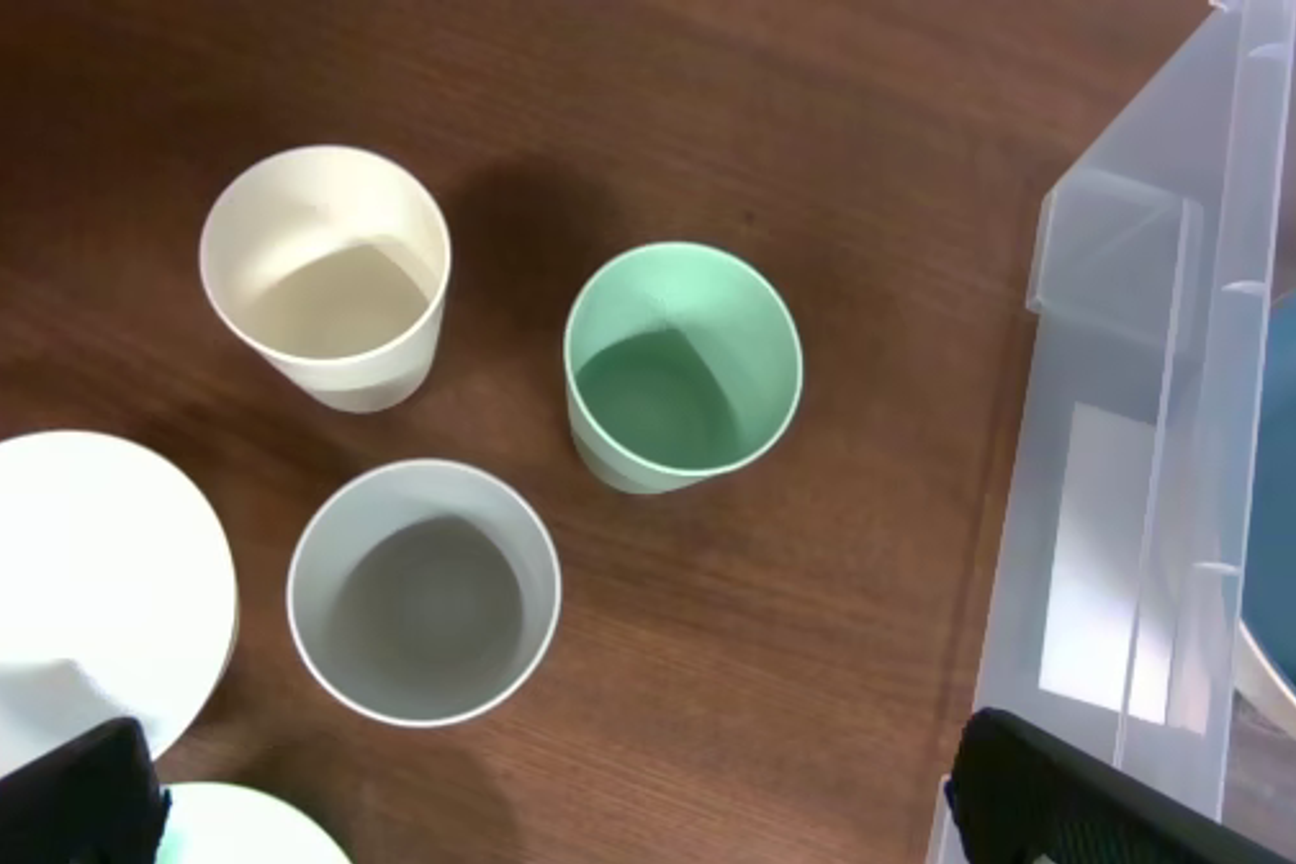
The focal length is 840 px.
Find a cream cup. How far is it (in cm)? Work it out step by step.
Position in the image: (330, 273)
Edge pixels: (258, 352), (421, 188)
Size in the image = sqrt((421 - 258)**2 + (352 - 188)**2) = 231 px
Actual size ~ 8.3 cm
Depth = focal length * actual size / size in the image = 840 * 8.3 / 231 = 30.2 cm
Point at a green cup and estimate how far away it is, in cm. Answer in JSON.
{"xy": [680, 366], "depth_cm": 34.1}
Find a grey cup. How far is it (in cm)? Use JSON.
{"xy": [425, 592], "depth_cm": 32.1}
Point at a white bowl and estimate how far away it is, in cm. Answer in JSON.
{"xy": [34, 613], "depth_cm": 30.9}
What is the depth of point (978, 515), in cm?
35.1
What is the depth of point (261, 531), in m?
0.328
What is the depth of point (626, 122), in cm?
38.7
